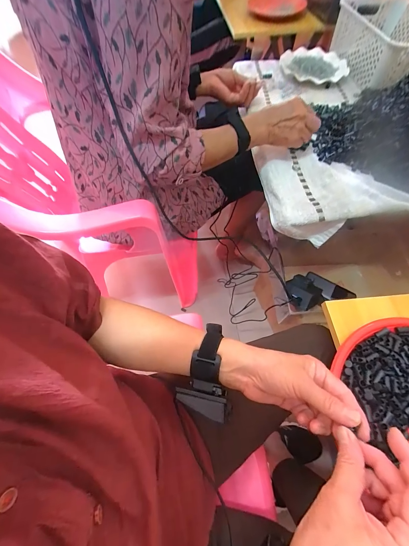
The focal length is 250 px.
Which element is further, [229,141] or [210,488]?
[229,141]

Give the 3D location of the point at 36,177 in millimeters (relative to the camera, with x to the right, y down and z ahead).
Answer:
(-439, -249, 646)

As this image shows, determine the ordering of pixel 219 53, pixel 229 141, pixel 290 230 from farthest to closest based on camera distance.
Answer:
pixel 219 53 > pixel 290 230 > pixel 229 141

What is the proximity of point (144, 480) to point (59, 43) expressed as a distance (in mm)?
504

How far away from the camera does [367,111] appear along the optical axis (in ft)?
1.774

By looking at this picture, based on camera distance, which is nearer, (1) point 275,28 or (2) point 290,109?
(2) point 290,109

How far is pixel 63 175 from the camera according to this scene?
71.8cm

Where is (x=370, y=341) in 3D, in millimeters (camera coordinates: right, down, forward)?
(224, 91, 333)

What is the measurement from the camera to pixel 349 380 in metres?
0.313

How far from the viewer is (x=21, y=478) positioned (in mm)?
178

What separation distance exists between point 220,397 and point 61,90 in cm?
48.6

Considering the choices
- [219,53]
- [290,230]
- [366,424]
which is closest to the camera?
[366,424]

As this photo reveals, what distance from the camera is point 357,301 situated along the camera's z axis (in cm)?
38.2

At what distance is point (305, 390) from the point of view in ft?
0.810

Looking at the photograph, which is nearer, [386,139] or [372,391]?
[372,391]

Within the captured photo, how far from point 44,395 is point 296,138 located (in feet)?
1.816

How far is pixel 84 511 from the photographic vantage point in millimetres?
189

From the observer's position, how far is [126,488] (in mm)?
210

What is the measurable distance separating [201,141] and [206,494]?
1.685 ft

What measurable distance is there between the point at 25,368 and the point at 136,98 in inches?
13.45

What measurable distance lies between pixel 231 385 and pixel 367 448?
0.437ft

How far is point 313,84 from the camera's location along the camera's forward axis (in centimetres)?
65.0

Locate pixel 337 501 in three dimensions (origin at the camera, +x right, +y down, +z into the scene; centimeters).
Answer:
(9.9, 16.9, 18.3)
